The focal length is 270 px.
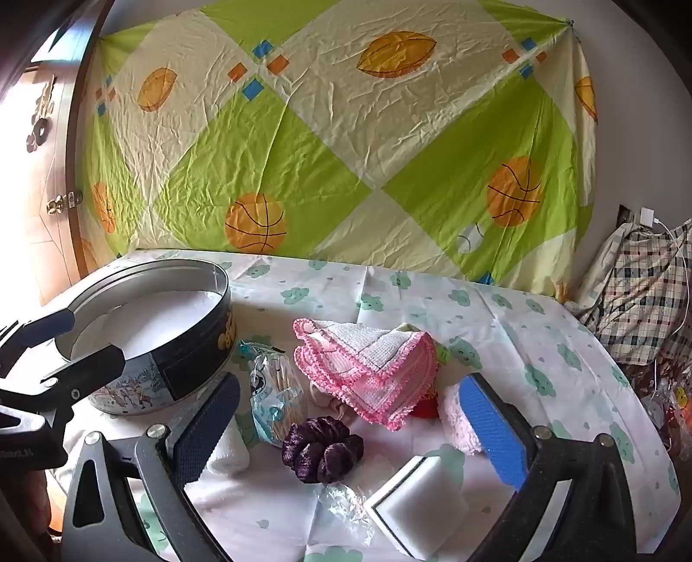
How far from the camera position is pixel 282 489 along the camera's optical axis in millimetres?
158

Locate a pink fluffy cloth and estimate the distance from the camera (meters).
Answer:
[459, 424], 0.192 meters

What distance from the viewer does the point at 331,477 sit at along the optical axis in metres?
0.145

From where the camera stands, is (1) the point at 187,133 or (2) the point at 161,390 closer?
(2) the point at 161,390

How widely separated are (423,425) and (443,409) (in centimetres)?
2.9

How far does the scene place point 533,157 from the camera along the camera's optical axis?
39.6 cm

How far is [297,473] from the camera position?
15.1 centimetres

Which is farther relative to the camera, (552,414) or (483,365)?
(483,365)

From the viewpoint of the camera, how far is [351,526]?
0.436 ft

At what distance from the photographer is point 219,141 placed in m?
0.436

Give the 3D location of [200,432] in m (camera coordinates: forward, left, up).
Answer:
(0.072, 0.051, -0.046)

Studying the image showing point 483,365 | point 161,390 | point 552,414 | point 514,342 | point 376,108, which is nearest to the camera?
point 161,390

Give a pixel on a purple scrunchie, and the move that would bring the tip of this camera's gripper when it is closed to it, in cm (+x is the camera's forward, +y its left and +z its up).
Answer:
(322, 450), offset (3.1, 1.9, -6.8)

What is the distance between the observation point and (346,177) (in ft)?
1.536

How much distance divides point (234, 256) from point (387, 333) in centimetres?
46.3

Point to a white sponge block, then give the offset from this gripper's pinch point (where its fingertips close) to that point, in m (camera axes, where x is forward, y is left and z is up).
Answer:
[415,506], offset (-0.011, -0.039, -0.088)

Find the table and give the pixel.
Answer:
[519, 329]

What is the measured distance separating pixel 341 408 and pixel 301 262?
388mm

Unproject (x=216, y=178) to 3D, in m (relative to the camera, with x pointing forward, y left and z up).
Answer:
(0.476, 0.283, 0.256)

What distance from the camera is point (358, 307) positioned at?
41.3cm

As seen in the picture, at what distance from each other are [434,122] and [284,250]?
41.0 centimetres

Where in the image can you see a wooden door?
(48, 195)
